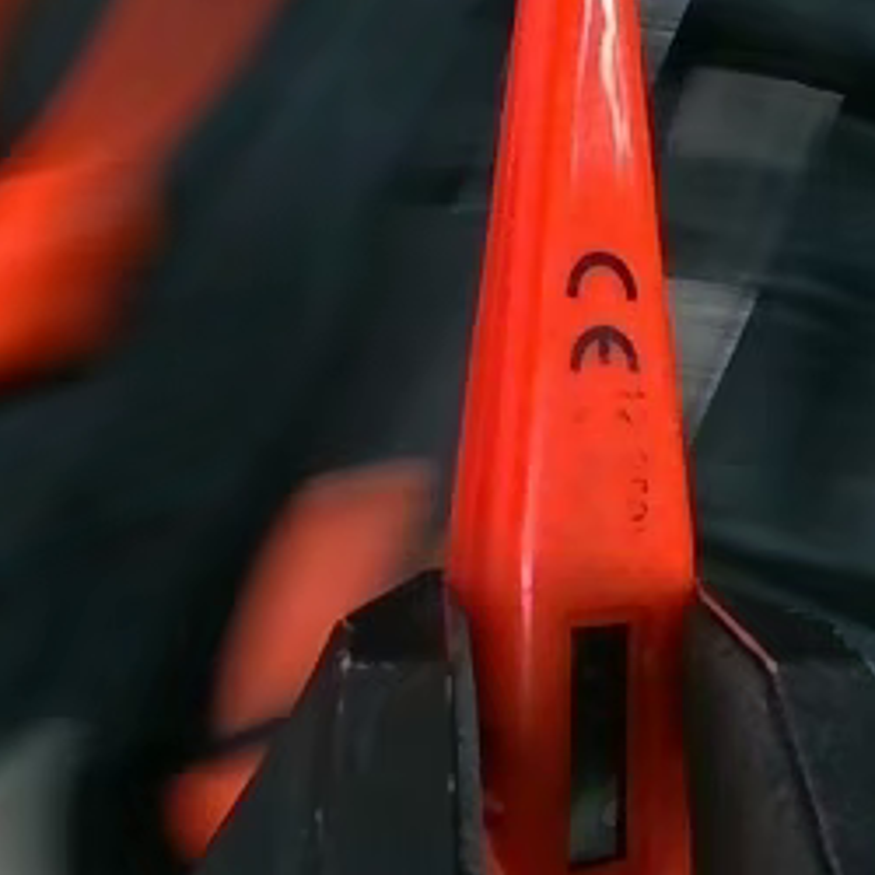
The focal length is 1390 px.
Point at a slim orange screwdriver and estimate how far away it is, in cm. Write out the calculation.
Location: (572, 512)
Opposite edges: (453, 530), (691, 530)
Apparent span = 691 − 453 = 238 px
Physical span ≈ 1.6 cm
Depth = focal length × physical span / apparent span = 1390 × 1.6 / 238 = 9.3 cm
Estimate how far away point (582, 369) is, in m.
0.093
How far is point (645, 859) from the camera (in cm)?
9.5
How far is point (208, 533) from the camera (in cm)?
15.2
